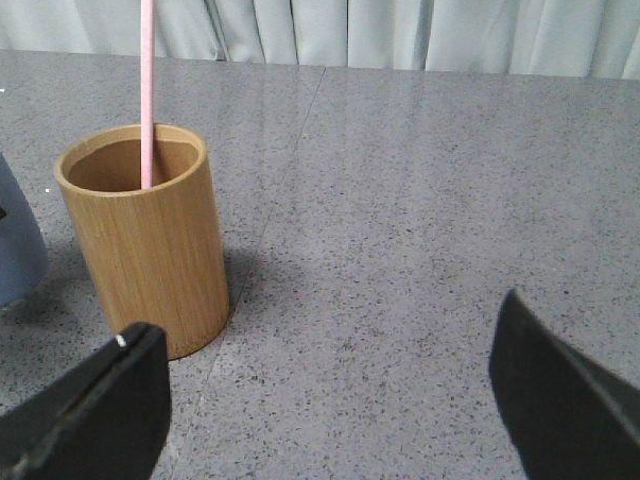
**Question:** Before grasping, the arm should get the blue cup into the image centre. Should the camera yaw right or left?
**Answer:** left

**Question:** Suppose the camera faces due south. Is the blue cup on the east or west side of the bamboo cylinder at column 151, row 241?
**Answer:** east

